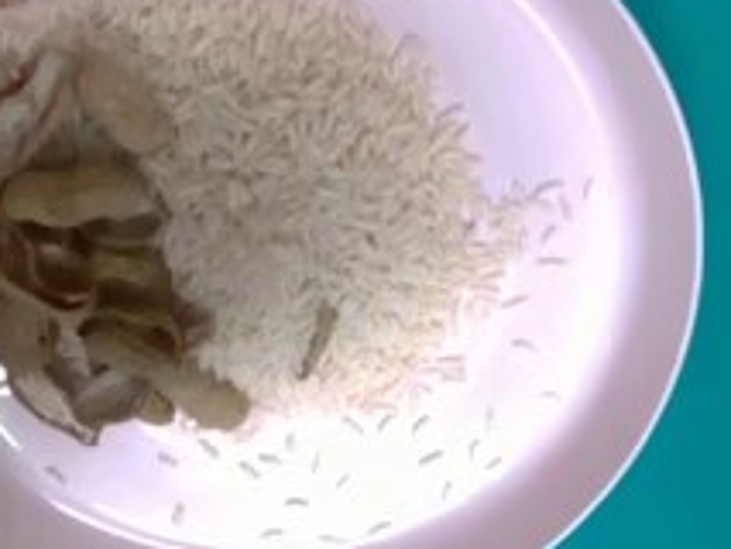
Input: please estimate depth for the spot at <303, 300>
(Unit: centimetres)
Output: 24.2 cm.
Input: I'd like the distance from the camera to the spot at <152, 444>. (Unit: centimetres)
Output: 26.7 cm.
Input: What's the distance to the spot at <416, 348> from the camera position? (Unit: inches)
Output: 10.2 in.
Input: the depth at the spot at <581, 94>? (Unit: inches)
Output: 9.3 in.
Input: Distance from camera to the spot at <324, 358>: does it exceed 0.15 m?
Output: Yes.
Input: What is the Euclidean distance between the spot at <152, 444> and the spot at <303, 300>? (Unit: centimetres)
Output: 5.7 cm.
